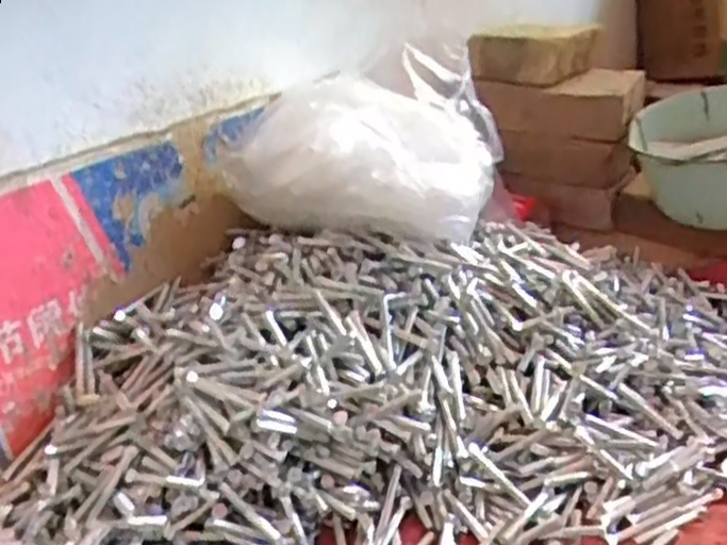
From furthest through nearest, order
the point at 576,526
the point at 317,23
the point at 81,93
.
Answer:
1. the point at 317,23
2. the point at 81,93
3. the point at 576,526

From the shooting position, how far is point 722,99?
32.81 inches

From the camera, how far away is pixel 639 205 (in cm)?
85.9

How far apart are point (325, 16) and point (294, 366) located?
590mm

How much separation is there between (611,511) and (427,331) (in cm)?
18.9

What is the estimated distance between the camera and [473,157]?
69.9 centimetres

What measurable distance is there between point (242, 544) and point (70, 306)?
0.23 meters

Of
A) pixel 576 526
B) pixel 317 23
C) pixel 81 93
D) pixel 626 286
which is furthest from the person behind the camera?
pixel 317 23

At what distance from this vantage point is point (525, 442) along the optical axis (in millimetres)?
567

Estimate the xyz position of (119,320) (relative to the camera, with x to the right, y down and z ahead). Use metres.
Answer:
(-0.191, 0.038, 0.616)

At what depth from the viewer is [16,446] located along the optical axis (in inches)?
22.87

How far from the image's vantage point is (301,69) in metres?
1.11

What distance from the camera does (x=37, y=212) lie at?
0.57 m

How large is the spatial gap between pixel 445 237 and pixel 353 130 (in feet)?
0.40

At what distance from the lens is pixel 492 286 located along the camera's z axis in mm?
663

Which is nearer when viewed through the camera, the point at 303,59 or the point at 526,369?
the point at 526,369

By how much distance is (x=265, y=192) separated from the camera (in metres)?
0.69

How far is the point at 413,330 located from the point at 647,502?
0.21 metres

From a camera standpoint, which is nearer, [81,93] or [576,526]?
[576,526]

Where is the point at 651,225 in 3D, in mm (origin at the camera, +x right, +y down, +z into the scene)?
(314, -51, 854)

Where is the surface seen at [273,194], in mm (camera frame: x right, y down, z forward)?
(-79, -68, 688)

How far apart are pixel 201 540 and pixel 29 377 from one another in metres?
0.18

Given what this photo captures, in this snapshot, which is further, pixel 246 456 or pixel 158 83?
pixel 158 83
